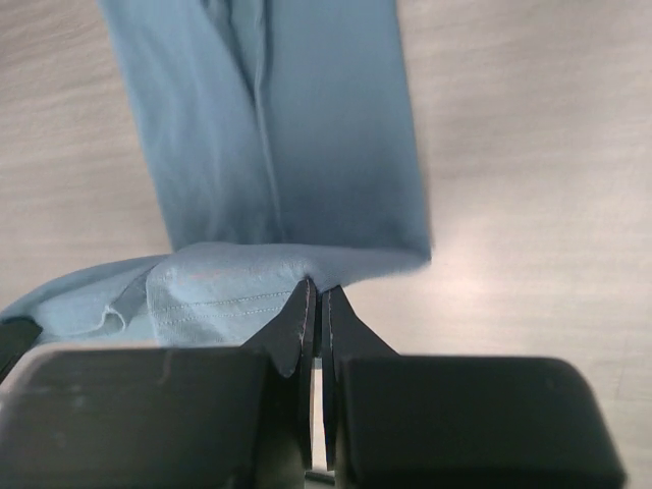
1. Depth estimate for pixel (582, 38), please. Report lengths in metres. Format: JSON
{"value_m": 0.219}
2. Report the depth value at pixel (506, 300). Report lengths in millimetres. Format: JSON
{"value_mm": 275}
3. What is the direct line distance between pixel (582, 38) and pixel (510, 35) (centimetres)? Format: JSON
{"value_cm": 3.7}
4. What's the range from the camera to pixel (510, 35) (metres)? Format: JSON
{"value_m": 0.231}
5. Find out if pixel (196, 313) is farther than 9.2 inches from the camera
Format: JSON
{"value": false}
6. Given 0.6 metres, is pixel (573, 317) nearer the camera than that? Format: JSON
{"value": true}
